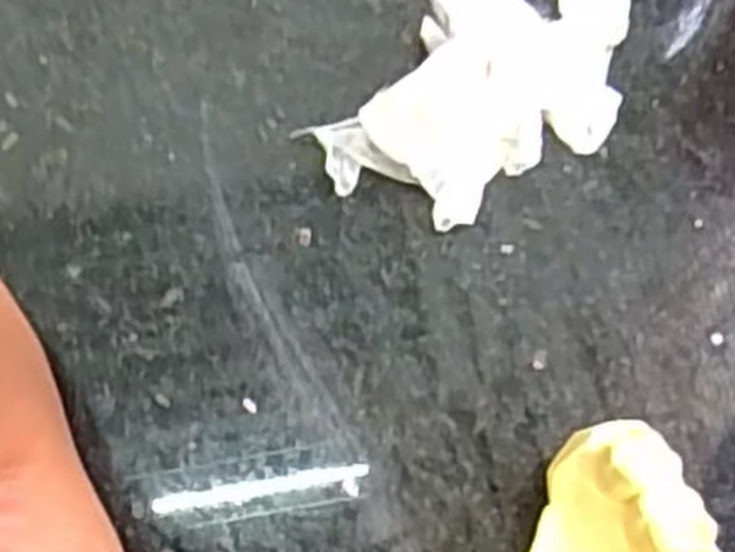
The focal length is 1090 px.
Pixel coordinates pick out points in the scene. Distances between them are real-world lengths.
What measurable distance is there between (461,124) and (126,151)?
6.3 cm

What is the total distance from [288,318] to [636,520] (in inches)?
2.80

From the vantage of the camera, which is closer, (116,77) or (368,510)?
(368,510)

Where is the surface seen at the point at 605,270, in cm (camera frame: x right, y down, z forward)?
(4.4, -0.1, 20.3)

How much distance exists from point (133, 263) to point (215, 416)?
33 millimetres

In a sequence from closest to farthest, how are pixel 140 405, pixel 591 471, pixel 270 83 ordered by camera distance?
pixel 591 471 → pixel 140 405 → pixel 270 83

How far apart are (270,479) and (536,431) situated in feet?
0.158

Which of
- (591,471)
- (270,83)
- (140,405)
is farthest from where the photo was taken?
(270,83)

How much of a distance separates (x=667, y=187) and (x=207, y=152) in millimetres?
87

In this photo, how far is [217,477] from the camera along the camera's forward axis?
188 millimetres

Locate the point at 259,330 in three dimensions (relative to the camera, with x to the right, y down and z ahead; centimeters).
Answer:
(-2.0, 1.0, 19.7)

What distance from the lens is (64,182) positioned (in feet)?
0.672

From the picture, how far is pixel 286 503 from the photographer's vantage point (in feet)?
0.611

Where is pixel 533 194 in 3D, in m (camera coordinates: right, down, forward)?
(0.031, -0.015, 0.209)

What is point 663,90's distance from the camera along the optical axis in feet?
0.705

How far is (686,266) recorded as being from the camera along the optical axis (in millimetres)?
205

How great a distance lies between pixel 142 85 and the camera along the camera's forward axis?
0.691ft

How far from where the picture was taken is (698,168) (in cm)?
21.1

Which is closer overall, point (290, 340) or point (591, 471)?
point (591, 471)

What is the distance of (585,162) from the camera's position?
211 millimetres

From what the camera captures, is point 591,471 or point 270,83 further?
point 270,83

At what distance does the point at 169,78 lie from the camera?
211mm

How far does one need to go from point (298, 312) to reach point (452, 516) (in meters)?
0.046
